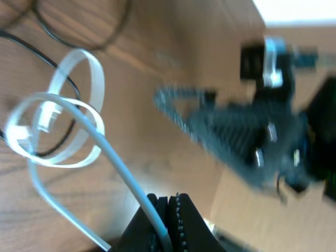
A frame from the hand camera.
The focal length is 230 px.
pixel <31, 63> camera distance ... 11.4 inches
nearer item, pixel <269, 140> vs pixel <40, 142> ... Pixel <269, 140>
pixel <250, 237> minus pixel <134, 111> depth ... 14.9 inches
